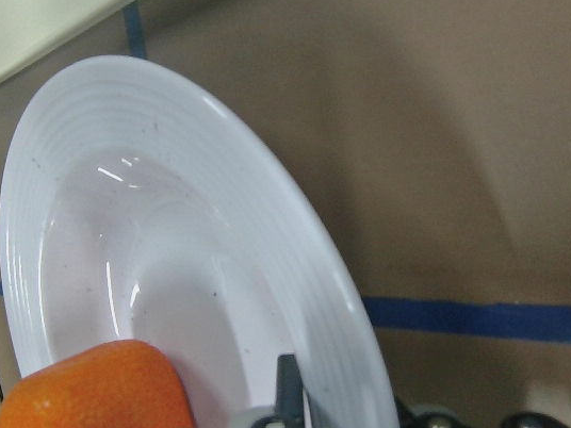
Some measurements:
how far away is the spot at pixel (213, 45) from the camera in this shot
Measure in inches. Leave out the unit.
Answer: 6.9
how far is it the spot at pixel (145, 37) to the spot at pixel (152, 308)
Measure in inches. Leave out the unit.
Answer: 4.4
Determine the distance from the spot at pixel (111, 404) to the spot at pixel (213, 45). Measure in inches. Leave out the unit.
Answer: 5.1
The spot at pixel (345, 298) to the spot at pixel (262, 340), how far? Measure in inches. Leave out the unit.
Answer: 2.7
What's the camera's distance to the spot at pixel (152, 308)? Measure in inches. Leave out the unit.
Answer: 8.3
